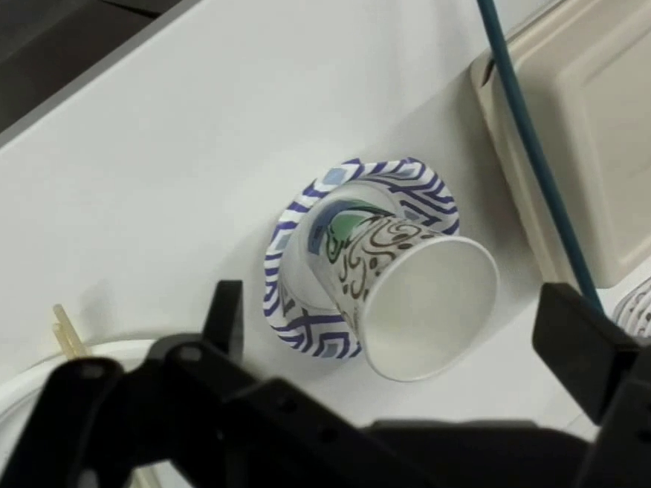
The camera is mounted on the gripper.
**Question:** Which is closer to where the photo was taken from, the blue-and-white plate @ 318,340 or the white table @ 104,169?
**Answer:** It looks like the white table is nearer.

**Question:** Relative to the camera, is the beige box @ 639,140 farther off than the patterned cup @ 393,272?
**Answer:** yes

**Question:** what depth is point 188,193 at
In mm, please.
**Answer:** It's about 324mm away.

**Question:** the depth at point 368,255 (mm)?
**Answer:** 292mm, roughly.

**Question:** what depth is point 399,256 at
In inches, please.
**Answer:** Close to 10.8in.

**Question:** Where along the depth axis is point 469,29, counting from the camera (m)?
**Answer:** It's 0.364m away.

